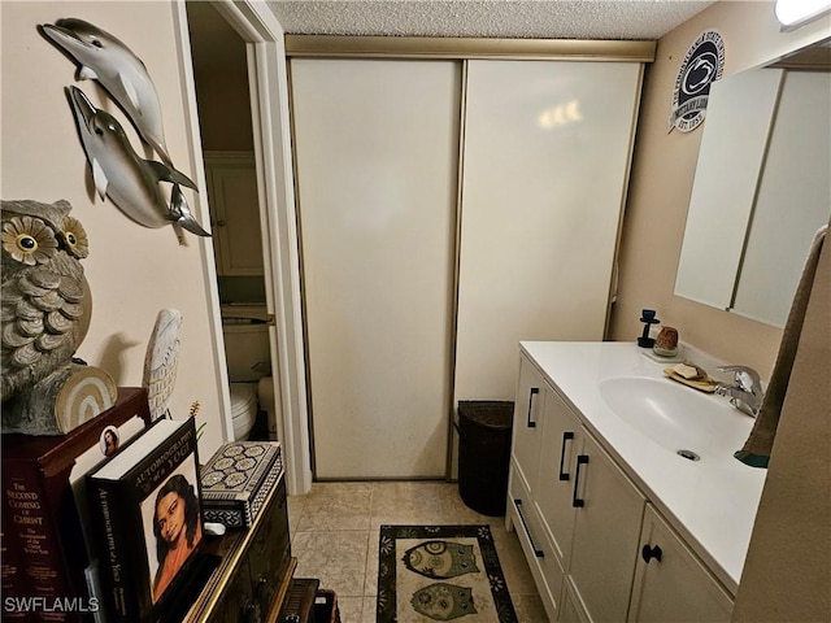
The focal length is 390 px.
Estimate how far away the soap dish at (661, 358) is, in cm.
149.0
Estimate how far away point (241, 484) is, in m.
0.82
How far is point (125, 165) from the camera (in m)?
0.72
